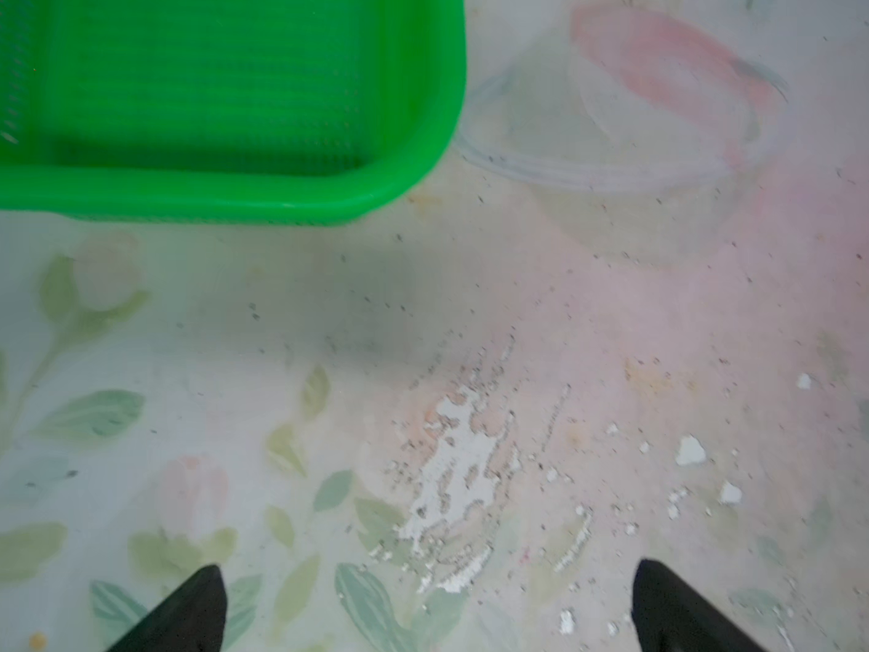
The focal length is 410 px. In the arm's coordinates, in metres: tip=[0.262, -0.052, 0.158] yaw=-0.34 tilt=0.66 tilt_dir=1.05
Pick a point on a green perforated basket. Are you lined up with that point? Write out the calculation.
Green perforated basket: at (95, 77)
Going straight down, the gripper lands at: (385, 484)
Offset right in the picture ≈ -0.177 m
Offset up in the picture ≈ 0.224 m
Picture right, in the arm's axes = (cos(yaw), sin(yaw)) = (cos(-0.34), sin(-0.34)) = (0.943, -0.333)
Picture up, in the arm's axes = (-sin(yaw), cos(yaw)) = (0.333, 0.943)
Move = offset right · picture right + offset up · picture up = -0.177 · (0.943, -0.333) + 0.224 · (0.333, 0.943) = (-0.092, 0.270) m
Goal = tip + move = (0.262, -0.052) + (-0.092, 0.270) = (0.170, 0.218) m
Length of the move = √((-0.092)² + 0.270²) = 0.285 m
Lined up (within 0.02 m)? 0.285 ≥ 0.02, so no
